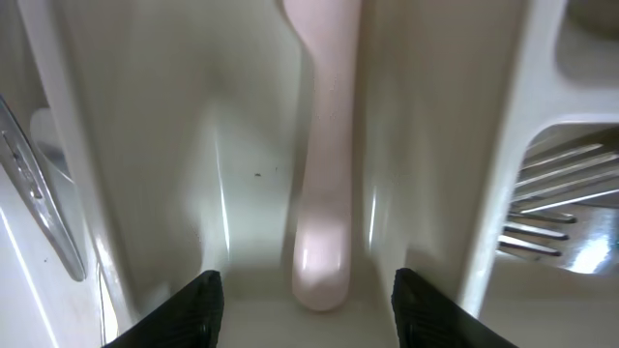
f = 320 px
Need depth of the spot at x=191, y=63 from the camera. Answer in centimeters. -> Roughly 9.3 centimeters.
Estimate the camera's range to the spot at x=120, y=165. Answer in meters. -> The camera is 0.070 meters from the spot at x=120, y=165.
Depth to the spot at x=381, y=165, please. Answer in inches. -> Close to 4.2 inches.
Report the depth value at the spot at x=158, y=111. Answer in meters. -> Maybe 0.084 meters.
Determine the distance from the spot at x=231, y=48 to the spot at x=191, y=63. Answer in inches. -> Somewhere around 0.5 inches.
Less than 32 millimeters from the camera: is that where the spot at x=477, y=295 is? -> No
